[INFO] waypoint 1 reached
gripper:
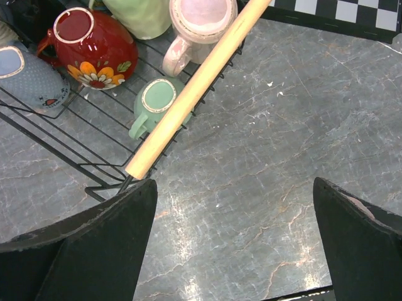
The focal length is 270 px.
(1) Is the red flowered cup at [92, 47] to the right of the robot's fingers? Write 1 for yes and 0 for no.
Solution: 0
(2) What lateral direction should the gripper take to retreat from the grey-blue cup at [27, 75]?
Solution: right
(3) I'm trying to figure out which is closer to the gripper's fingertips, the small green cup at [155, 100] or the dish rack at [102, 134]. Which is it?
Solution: small green cup
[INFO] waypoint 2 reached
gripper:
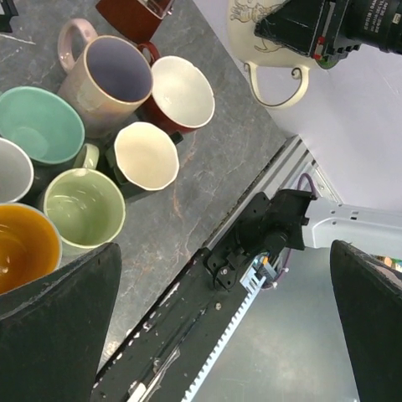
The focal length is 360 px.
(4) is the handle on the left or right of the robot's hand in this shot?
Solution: left
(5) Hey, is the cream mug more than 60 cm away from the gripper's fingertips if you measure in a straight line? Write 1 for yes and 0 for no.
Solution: 0
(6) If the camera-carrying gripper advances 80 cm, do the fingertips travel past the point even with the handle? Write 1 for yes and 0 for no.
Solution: 1
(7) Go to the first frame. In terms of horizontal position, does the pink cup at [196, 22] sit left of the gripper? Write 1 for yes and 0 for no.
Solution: 1
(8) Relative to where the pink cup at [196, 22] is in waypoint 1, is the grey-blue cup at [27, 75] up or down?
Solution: down
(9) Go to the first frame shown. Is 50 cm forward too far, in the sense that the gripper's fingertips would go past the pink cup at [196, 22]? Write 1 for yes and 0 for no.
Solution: 1
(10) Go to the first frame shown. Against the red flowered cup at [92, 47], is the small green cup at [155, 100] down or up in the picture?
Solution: down
